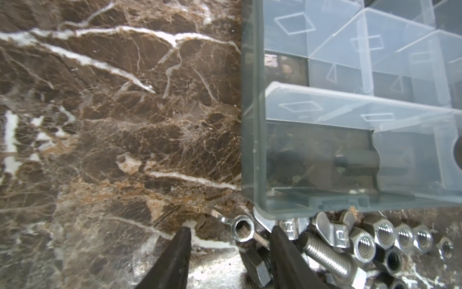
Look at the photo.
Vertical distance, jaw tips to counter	36mm
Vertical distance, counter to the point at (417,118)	44mm
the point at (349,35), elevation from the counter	48mm
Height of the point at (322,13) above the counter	34mm
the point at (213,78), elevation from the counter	0mm
